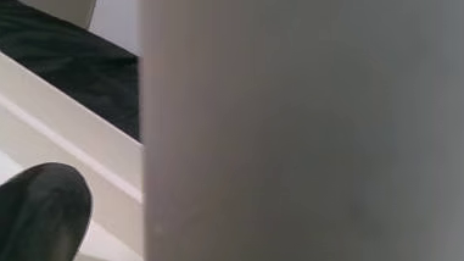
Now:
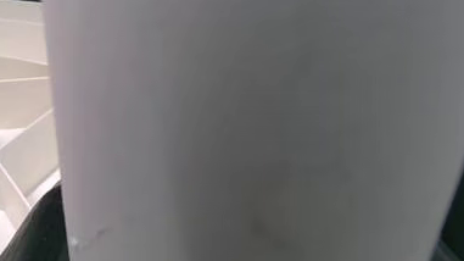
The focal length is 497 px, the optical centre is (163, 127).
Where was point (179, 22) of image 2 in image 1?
out of view
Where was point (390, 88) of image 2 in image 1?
out of view
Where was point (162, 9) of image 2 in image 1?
out of view
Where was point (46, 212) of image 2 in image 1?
on the gripper
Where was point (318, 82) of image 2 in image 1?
out of view
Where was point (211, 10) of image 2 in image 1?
out of view
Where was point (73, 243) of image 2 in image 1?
on the gripper
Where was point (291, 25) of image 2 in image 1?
out of view
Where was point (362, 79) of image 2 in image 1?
out of view
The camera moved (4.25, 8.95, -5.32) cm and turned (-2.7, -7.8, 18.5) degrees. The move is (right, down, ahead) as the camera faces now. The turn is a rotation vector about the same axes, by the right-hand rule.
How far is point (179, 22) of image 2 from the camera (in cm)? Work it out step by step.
In image 1: out of view, so can't triangulate
Estimated depth ≈ 4.7 cm
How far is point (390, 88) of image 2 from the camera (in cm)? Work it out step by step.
In image 1: out of view, so can't triangulate
Estimated depth ≈ 4.9 cm
